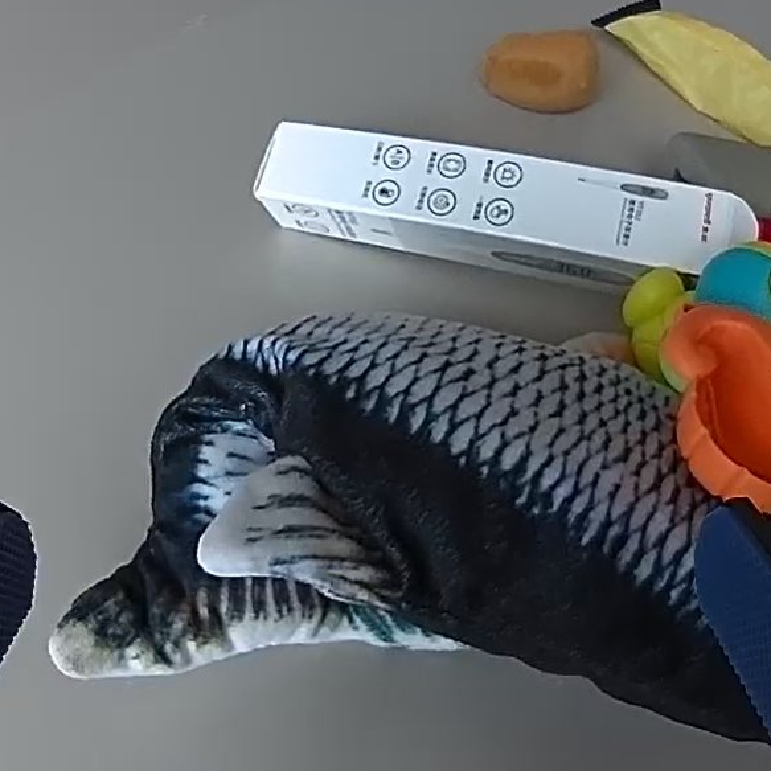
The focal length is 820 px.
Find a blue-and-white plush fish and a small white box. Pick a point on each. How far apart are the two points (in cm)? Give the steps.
Blue-and-white plush fish: pixel (355, 478), depth ≈ 14.6 cm
Small white box: pixel (392, 191), depth ≈ 23.6 cm
Difference in the image plane ≈ 6.5 cm
Depth difference = 23.6 − 14.6 = 9.0 cm
Straight-line distance = √(difference in the image plane² + depth difference²) = √(6.5² + 9.0²) = 11.1 cm
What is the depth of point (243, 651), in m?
0.17
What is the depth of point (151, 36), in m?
0.35
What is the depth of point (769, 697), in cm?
8.2
